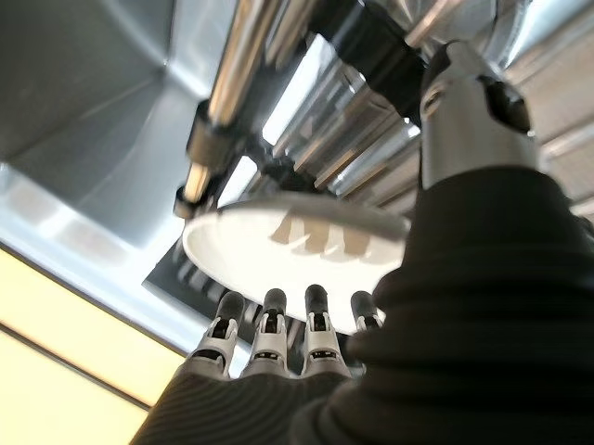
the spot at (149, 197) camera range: 22 cm
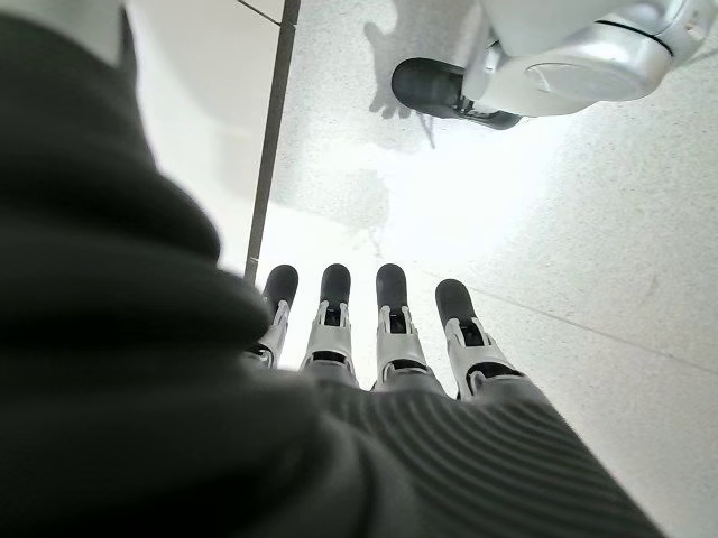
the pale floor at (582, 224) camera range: 46 cm
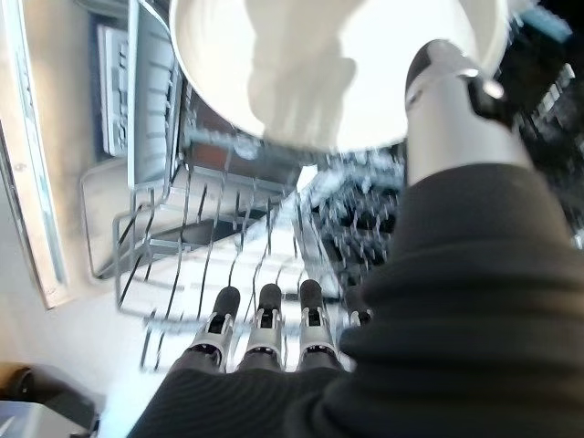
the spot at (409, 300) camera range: 5 cm
